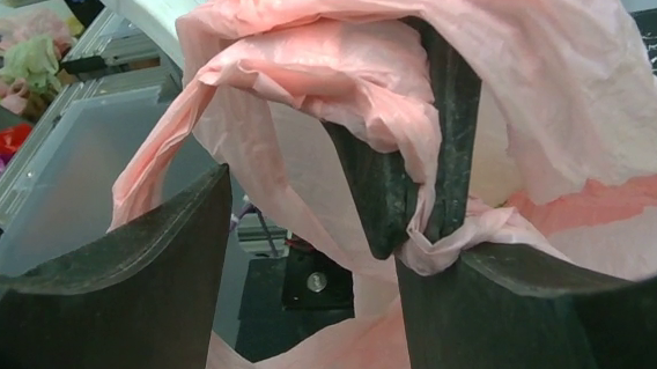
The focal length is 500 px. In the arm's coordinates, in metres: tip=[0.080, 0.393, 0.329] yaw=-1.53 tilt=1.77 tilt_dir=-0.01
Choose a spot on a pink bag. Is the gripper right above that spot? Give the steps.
Pink bag: pixel (593, 148)
Going straight down, the gripper lands: below the image
Error right in the image ≈ 0.061 m
Error up in the image ≈ -0.041 m (measured in the arm's xy plane; from this camera angle, the point appears above the landing spot)
Image right, in the arm's axes = (cos(yaw), sin(yaw)) = (cos(-1.53), sin(-1.53)) = (0.041, -0.999)
Image up, in the arm's axes = (-sin(yaw), cos(yaw)) = (0.999, 0.041)
Move = error right * image right + error up * image up = 0.061 * (0.041, -0.999) + (-0.041) * (0.999, 0.041) = (-0.038, -0.063) m
New position = tip + move = (0.080, 0.393) + (-0.038, -0.063) = (0.042, 0.330) m
Length of the move = sqrt((-0.038)^2 + (-0.063)^2) = 0.074 m
Lined up (within 0.02 m)? 0.074 >= 0.02, so no
